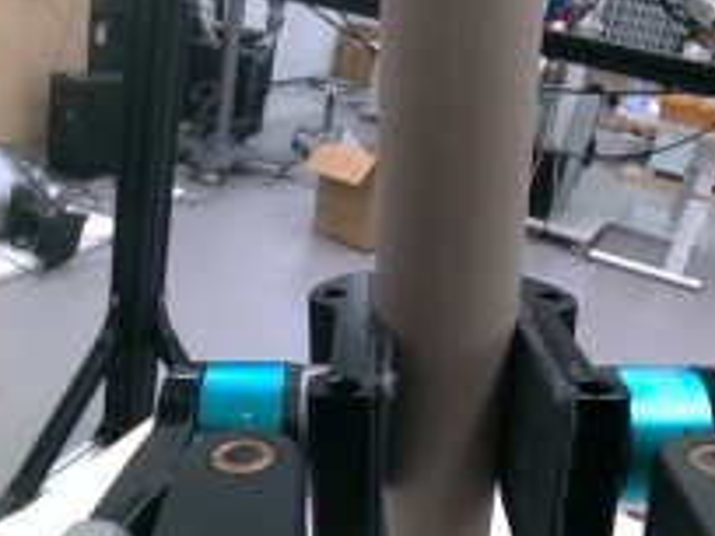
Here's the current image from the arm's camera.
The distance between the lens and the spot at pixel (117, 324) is 1.46 m.
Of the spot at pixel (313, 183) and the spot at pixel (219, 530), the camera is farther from the spot at pixel (313, 183).
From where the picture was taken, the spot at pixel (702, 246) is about 4.15 m away.
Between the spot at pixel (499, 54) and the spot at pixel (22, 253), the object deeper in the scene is the spot at pixel (22, 253).
